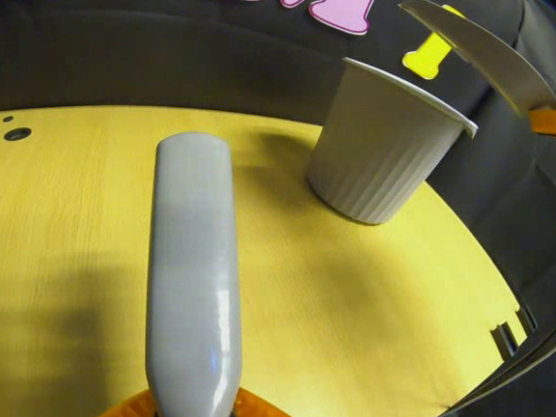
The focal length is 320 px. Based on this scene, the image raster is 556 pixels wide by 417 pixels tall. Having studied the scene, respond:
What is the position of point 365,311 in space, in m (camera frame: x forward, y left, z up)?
(0.348, -0.112, -0.135)

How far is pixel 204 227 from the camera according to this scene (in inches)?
4.50

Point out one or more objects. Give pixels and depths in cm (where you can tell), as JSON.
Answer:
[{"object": "dustpan", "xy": [478, 54]}, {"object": "desktop", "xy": [5, 281], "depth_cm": 20.2}, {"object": "garbage bin", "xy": [380, 151], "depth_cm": 42.1}, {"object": "small broom", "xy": [191, 281], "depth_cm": 10.2}]

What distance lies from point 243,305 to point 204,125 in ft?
1.476

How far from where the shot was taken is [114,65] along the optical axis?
1.616ft

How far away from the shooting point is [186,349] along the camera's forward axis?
0.089m

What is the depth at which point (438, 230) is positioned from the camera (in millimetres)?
615

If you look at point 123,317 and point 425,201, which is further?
point 425,201

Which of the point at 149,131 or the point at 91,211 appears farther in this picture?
the point at 149,131

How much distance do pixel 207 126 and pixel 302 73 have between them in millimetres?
271

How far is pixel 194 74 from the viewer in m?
0.581

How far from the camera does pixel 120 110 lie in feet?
1.849

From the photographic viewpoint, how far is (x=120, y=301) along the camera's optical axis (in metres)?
0.242

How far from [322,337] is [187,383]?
242 mm

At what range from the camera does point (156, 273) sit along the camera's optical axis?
10.1 cm

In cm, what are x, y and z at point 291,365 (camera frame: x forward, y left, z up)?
(25.6, -2.0, -16.3)

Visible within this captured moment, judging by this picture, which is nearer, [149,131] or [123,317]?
[123,317]

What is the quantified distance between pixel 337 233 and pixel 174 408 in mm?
398
